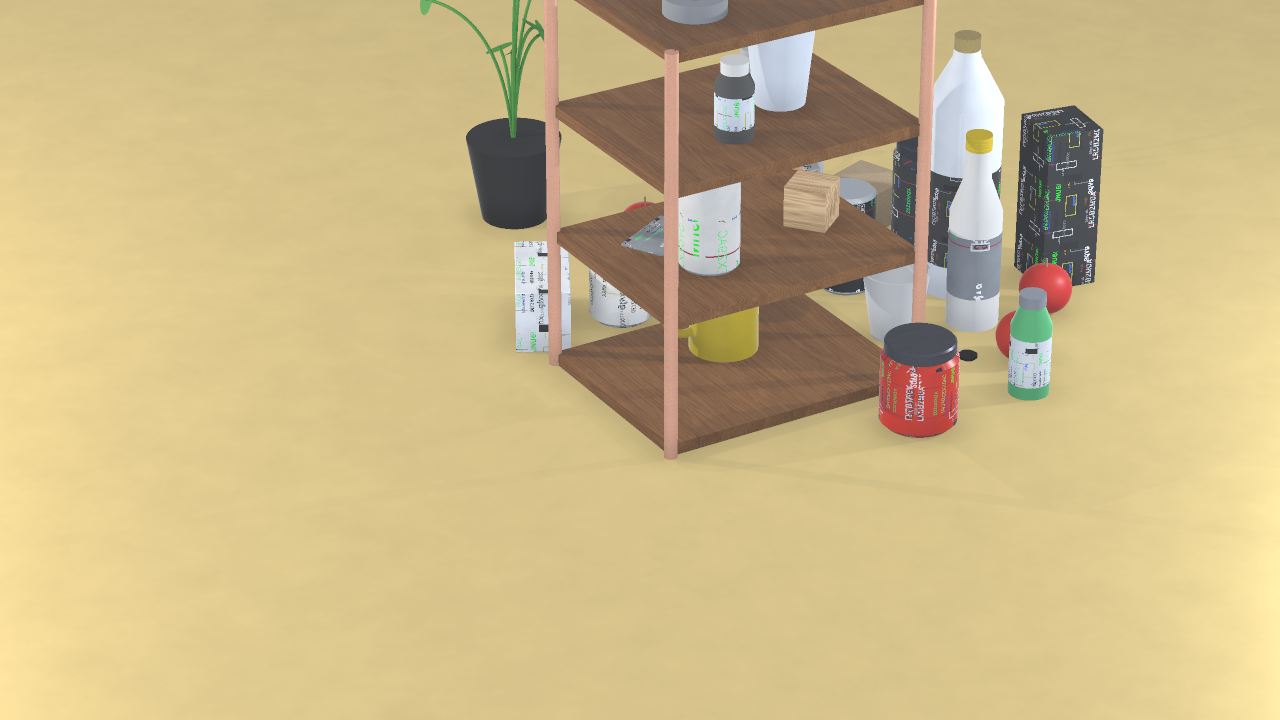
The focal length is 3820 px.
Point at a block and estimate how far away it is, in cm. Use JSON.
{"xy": [811, 201], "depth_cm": 414.3}
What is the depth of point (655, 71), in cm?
495.8
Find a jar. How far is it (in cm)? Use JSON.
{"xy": [919, 380], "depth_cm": 404.7}
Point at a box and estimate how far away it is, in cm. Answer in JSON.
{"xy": [1059, 192], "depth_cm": 433.9}
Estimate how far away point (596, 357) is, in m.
4.22
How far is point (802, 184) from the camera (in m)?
4.15
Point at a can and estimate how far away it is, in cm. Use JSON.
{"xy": [710, 231], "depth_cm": 403.3}
